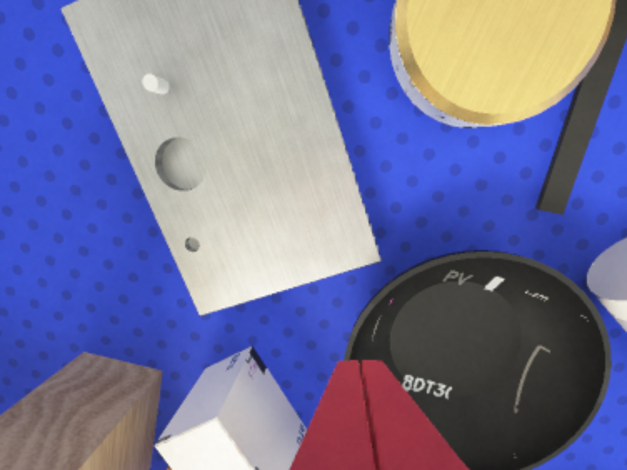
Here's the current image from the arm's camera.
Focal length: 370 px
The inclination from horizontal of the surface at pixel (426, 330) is 0 degrees.
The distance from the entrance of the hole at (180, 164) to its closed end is 0.007 metres.
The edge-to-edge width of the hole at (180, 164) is 0.026 metres.
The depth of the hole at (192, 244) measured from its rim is 0.005 metres.
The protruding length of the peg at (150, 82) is 0.011 metres.
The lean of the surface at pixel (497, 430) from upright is 39 degrees.
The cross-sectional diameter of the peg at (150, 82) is 0.007 metres.
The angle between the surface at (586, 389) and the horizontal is 72 degrees.
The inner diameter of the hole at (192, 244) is 0.008 metres.
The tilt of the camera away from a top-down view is 14 degrees.
